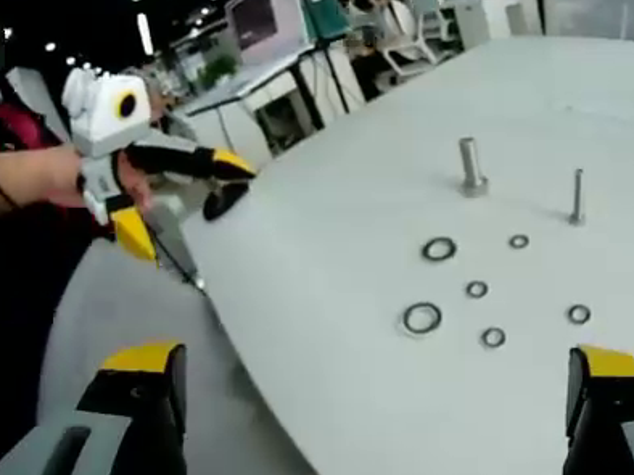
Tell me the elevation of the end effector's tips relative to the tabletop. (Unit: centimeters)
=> 11.2 cm
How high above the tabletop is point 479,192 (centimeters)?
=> 0.0 cm
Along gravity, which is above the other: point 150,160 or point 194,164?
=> Point 150,160
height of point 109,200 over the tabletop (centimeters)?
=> 17.8 cm
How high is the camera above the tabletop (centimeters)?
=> 22.7 cm
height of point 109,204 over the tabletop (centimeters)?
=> 17.6 cm
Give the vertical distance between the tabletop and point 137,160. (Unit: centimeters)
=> 18.2 cm
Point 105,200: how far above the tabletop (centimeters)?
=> 18.0 cm
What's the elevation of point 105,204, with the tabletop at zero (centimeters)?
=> 17.8 cm
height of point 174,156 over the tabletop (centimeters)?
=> 16.7 cm
